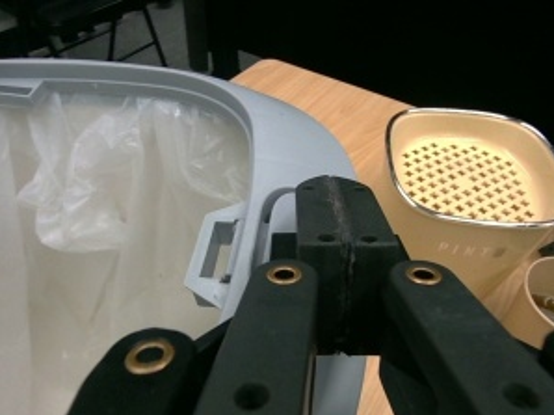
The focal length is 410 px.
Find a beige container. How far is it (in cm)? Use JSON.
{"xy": [480, 177], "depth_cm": 35.1}
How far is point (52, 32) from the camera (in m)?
1.436
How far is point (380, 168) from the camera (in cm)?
51.5
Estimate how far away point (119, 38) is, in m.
2.058
